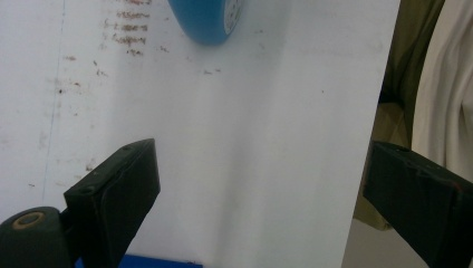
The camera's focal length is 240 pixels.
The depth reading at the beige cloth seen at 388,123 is 13 inches.
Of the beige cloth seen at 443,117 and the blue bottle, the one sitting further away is the beige cloth.
